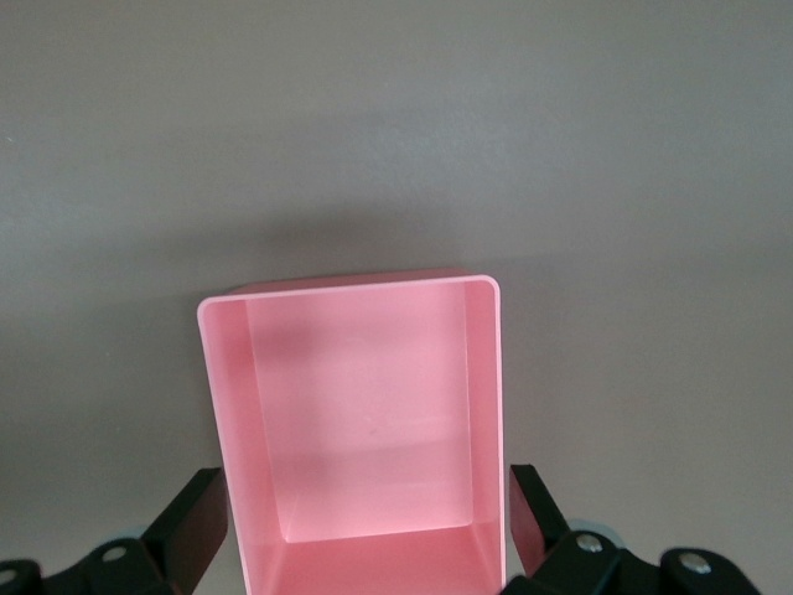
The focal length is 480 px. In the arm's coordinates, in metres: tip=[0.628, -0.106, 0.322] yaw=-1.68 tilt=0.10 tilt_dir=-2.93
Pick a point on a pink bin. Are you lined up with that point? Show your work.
Pink bin: at (356, 384)
Where the gripper would land: (374, 291)
Gap right in the image ~ -0.021 m
Gap up in the image ~ -0.100 m
Image right, in the arm's axes = (cos(yaw), sin(yaw)) = (cos(-1.68), sin(-1.68)) = (-0.109, -0.994)
Image up, in the arm's axes = (-sin(yaw), cos(yaw)) = (0.994, -0.109)
Move = gap right * image right + gap up * image up = -0.021 * (-0.109, -0.994) + (-0.100) * (0.994, -0.109) = (-0.097, 0.032) m
Goal = tip + move = (0.628, -0.106) + (-0.097, 0.032) = (0.531, -0.074) m
Length of the move = sqrt((-0.097)**2 + 0.032**2) = 0.102 m
Lined up (within 0.02 m)? 0.102 >= 0.02, so no
